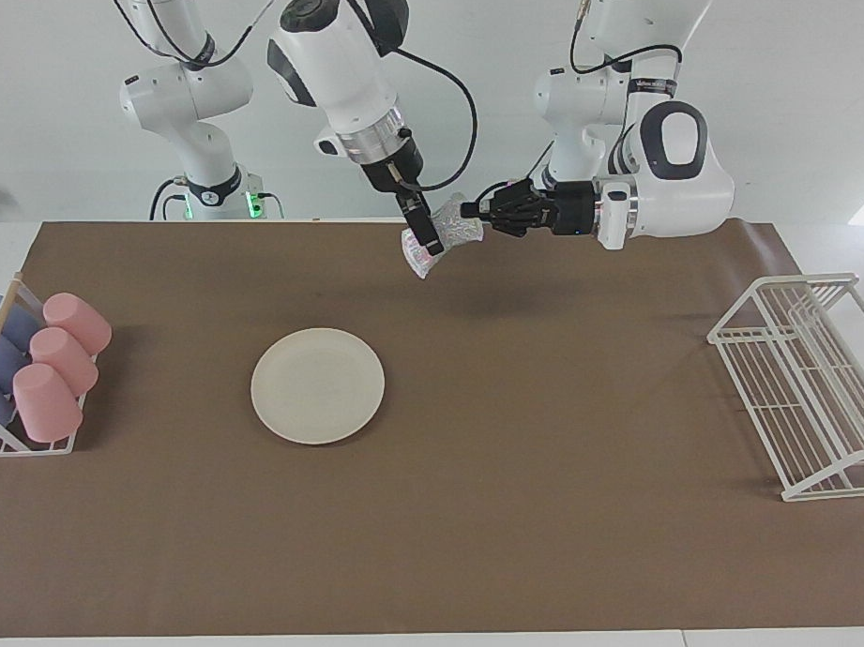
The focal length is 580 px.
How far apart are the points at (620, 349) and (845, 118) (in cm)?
144.8
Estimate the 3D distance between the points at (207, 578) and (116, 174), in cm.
148.8
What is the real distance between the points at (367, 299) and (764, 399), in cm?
72.5
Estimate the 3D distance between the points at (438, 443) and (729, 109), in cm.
152.9
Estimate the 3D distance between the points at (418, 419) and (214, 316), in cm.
43.9
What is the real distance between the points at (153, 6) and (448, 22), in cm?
83.7
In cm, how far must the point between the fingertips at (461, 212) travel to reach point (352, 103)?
24.8
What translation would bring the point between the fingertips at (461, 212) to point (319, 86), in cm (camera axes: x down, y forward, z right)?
-9.3, -20.0, -17.6
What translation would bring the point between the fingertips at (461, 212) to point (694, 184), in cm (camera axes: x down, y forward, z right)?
-2.2, -7.1, 29.6
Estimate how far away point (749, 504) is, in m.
0.901
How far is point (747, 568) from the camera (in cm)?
84.4
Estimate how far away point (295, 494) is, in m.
0.897
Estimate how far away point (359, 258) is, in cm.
118.5
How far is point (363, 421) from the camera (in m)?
0.960
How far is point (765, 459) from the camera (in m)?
0.939
